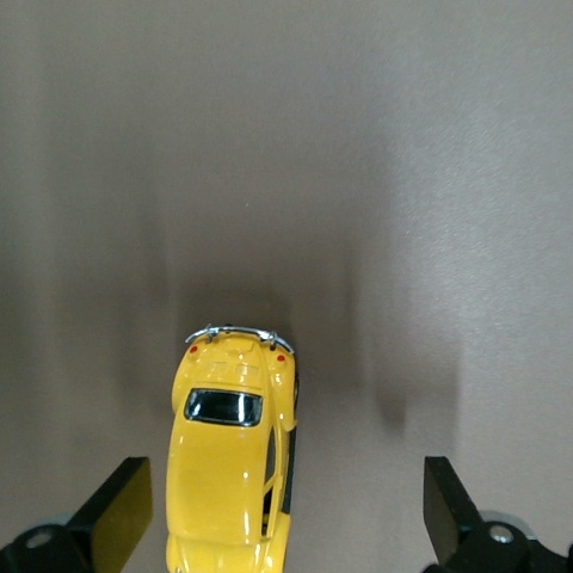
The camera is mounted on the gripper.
Relative to the gripper, the yellow beetle car is on the left.
The camera sees the yellow beetle car at a depth of 15.5 cm.
In the wrist view, the vertical jog that puts the tool tip in line with the yellow beetle car is 3.2 cm up.
